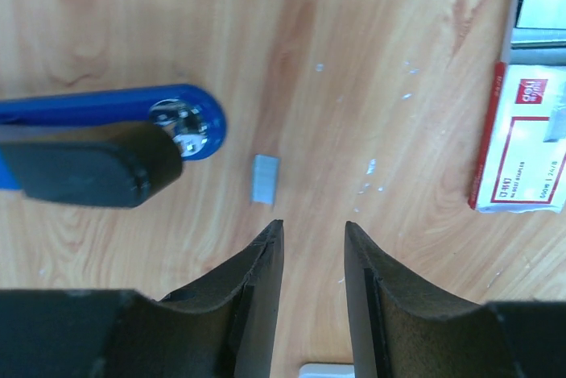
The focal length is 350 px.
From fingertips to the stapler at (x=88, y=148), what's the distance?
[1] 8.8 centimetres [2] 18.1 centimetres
[1]

